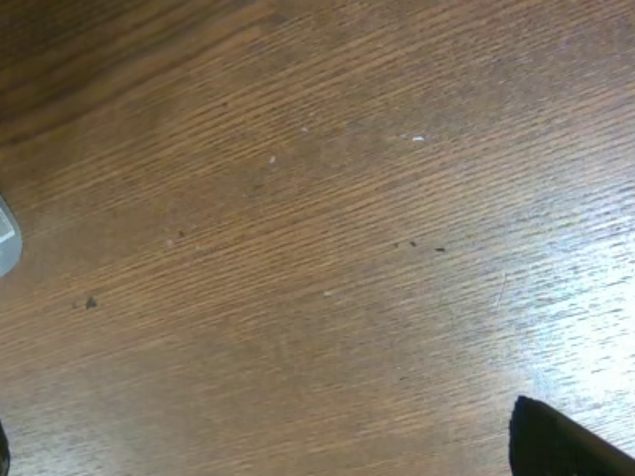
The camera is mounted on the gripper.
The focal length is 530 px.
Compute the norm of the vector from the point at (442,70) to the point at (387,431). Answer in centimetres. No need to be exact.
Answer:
16cm
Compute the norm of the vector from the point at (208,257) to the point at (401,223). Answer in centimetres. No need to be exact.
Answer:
8cm
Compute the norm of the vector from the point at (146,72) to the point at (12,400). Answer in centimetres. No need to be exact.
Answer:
17cm
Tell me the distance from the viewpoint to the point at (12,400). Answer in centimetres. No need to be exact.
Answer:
24cm
